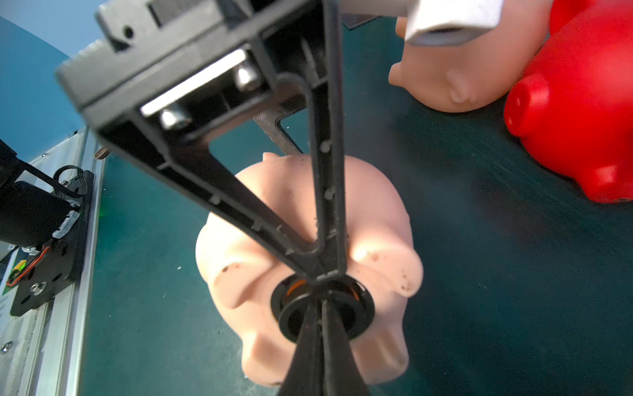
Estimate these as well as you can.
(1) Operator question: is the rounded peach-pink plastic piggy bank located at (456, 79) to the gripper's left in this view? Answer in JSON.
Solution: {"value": false}
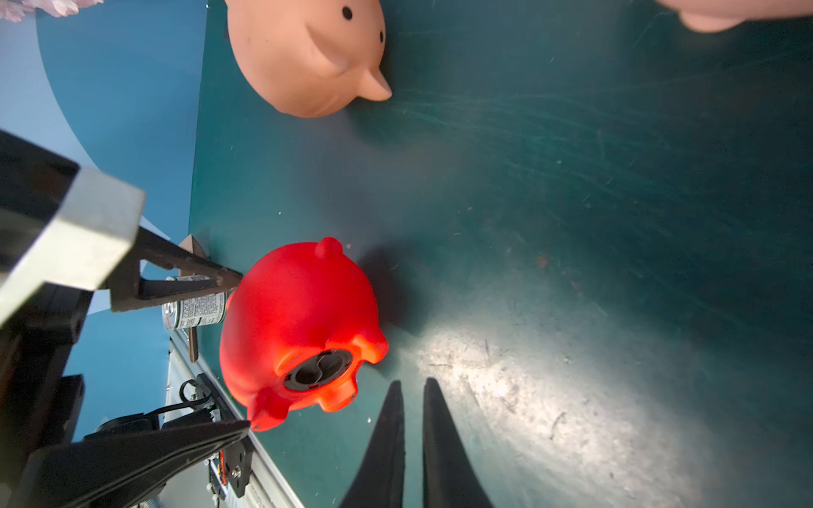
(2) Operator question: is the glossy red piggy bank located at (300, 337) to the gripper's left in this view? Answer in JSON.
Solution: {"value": true}
